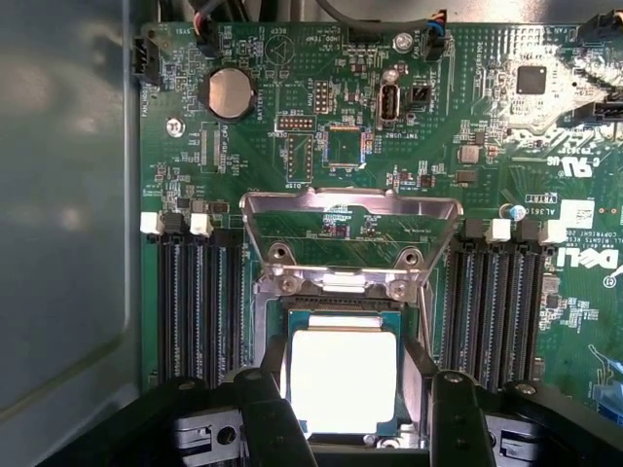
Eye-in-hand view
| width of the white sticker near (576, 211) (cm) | 1.3 |
